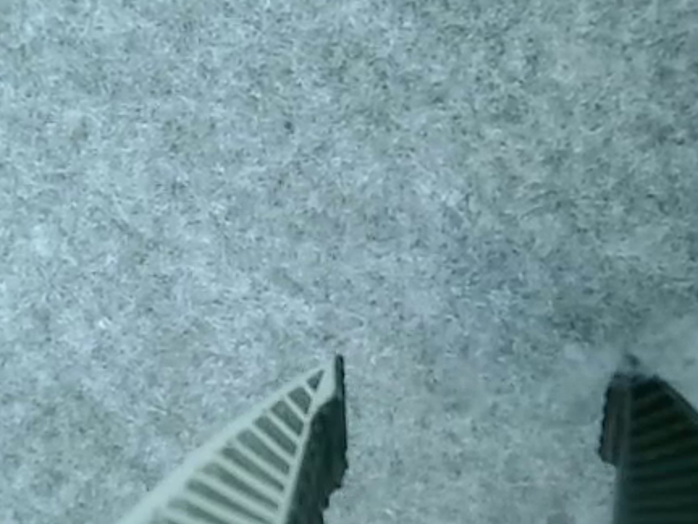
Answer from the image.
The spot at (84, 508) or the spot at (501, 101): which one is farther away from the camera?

The spot at (84, 508), by depth.

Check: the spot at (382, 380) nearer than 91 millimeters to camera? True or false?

false

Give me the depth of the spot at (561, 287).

Roughly 166 millimeters from the viewpoint.

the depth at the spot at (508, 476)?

174 millimeters or so.

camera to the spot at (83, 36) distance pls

173 millimeters from the camera.

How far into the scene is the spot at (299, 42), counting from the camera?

Its depth is about 166 millimeters.

